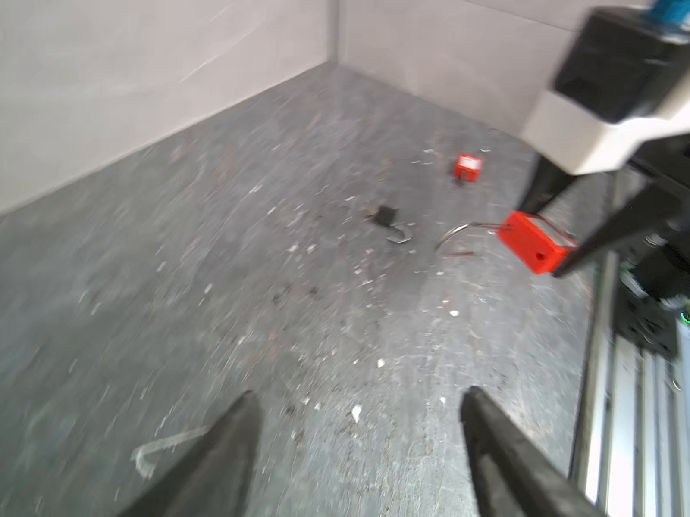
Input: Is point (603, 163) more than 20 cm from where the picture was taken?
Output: No.
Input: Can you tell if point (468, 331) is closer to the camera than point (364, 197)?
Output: Yes.
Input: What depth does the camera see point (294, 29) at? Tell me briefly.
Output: Maybe 65.4 cm.
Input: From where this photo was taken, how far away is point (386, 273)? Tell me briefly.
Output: Roughly 38.5 cm from the viewpoint.
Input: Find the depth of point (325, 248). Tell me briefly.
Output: Depth: 40.4 cm.
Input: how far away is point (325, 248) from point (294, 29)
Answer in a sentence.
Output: They're about 55.0 cm apart.
